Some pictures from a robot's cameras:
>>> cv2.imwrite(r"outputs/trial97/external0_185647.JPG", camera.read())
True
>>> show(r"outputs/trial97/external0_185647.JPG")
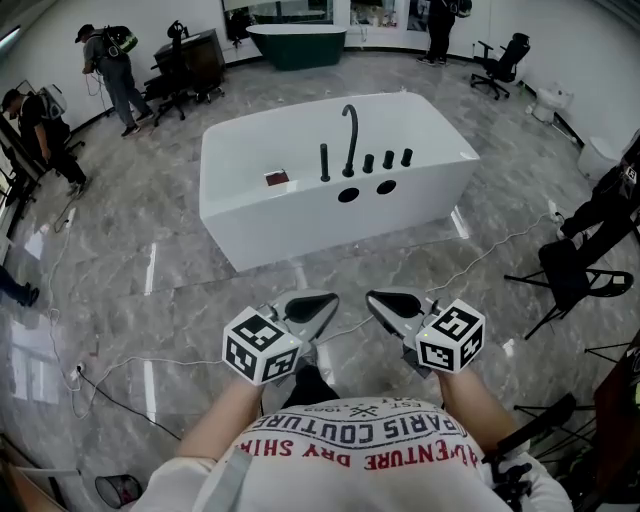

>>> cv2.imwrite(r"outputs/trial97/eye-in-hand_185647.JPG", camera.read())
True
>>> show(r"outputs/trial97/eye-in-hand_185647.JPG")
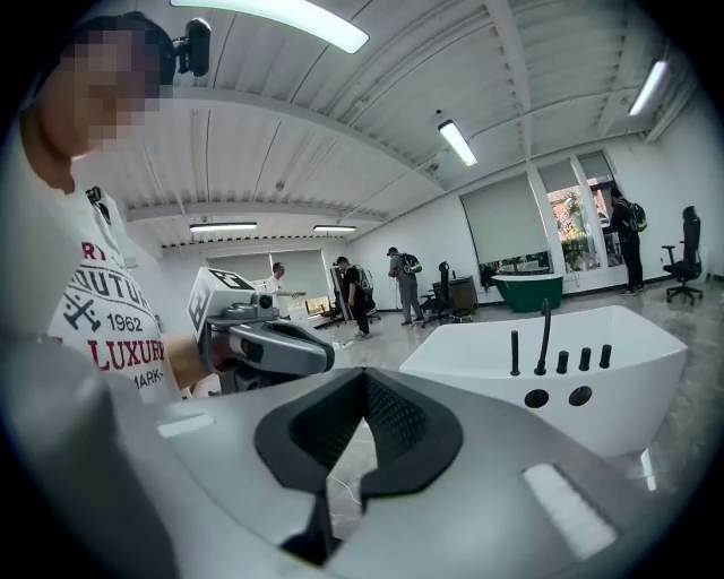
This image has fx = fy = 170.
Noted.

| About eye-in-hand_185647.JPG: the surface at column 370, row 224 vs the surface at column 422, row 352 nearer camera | The surface at column 422, row 352 |
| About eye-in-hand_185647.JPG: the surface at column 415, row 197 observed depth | 3.74m |
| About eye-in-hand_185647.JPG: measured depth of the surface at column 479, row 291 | 3.33m |
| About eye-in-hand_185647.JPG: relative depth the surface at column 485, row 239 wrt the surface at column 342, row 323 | -1.80m |
